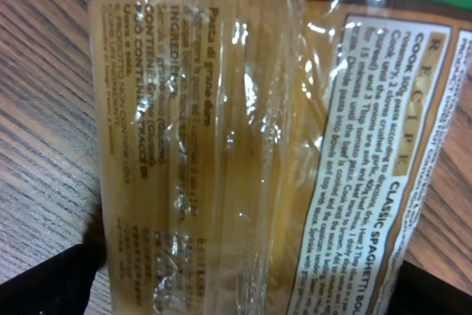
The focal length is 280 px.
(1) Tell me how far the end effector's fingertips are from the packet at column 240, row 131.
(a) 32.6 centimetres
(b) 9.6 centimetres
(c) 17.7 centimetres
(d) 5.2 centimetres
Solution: (d) 5.2 centimetres
